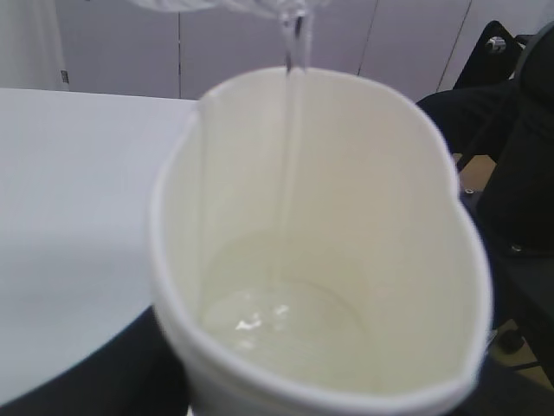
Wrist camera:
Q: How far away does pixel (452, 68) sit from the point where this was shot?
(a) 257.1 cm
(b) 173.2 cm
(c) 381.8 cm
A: b
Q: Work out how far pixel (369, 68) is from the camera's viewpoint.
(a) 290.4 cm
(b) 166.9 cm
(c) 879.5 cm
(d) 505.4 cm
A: b
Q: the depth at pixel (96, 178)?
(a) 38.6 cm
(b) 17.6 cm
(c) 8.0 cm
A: a
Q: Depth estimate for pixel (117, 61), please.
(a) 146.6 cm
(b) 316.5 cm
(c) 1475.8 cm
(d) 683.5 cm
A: a
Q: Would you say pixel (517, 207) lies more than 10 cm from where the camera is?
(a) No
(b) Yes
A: b
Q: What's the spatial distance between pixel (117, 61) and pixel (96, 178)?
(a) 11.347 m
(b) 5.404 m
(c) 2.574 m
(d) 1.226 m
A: d
